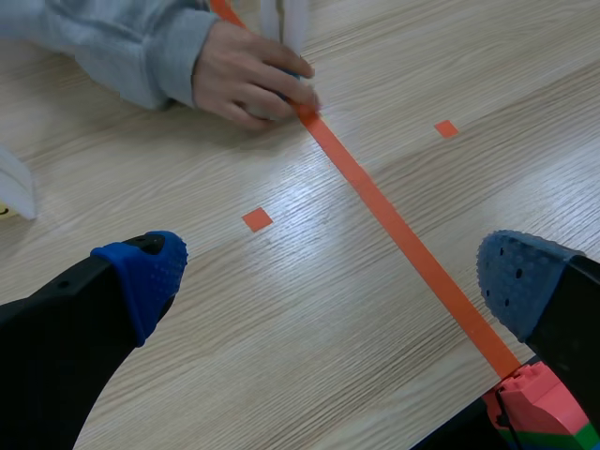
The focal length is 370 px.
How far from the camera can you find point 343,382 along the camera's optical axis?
10.38 inches

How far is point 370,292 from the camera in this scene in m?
0.29

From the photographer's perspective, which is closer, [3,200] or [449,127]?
[3,200]

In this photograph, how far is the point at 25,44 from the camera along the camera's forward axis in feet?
1.38

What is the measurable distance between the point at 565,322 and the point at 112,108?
41.7 centimetres

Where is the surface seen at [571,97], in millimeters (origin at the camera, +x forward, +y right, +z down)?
(383, 281, -141)

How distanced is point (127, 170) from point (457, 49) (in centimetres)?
37.8

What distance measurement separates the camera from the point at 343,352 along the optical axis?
27.3cm

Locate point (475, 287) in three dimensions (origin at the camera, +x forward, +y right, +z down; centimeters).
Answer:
(29.4, 13.8, 4.5)

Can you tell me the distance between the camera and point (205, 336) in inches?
10.94

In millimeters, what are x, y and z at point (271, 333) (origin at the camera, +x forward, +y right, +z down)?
(279, -24, 77)

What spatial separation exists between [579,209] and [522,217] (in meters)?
0.05

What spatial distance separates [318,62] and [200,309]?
0.956 feet

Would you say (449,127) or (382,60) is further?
(382,60)

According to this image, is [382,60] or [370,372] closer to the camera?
[370,372]

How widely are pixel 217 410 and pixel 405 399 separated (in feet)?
0.43

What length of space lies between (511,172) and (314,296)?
220 mm

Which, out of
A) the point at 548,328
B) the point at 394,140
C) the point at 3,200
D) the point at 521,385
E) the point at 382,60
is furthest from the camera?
the point at 382,60

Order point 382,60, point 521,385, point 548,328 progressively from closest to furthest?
1. point 548,328
2. point 521,385
3. point 382,60

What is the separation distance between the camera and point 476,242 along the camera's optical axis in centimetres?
31.1

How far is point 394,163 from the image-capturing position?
347mm

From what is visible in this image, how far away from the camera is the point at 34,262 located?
303mm

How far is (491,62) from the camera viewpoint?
1.331 ft
